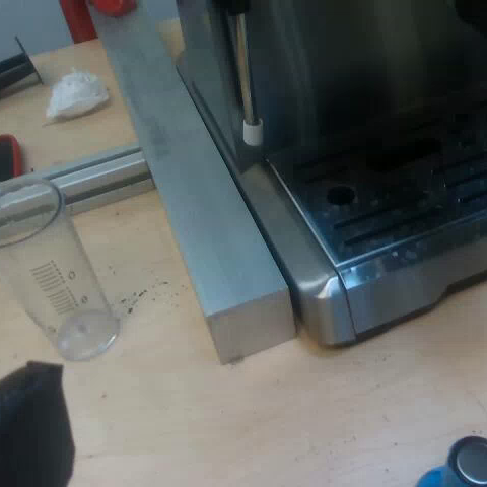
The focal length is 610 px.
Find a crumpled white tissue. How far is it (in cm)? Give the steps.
Position in the image: (75, 93)
Edge pixels: (49, 103), (106, 84)
Apparent size = √((106 − 49)² + (103 − 84)²) = 60 px
Physical size ≈ 5.4 cm
Depth = focal length × physical size / apparent size = 610 × 5.4 / 60 = 54.9 cm
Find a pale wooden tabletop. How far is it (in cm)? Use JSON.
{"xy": [387, 406], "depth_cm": 35.5}
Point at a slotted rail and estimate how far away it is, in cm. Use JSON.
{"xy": [92, 175], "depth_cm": 47.5}
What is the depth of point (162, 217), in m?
0.479
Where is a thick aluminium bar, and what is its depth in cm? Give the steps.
Position in the image: (199, 213)
Edge pixels: (157, 187), (223, 162)
Apparent size = √((223 − 157)² + (187 − 162)²) = 71 px
Physical size ≈ 4.9 cm
Depth = focal length × physical size / apparent size = 610 × 4.9 / 71 = 42.1 cm
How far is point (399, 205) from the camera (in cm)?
38.3
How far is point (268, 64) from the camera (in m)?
0.377
